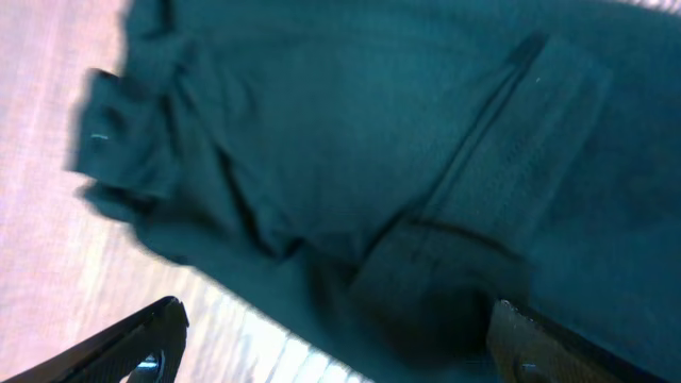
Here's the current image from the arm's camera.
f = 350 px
Should the TCP slide left or right to align with the dark fabric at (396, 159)?
A) left B) right
Answer: B
what's the forward distance to the dark fabric from the fingertips along the approach axis
A) 27cm B) 7cm C) 52cm D) 14cm
Answer: B
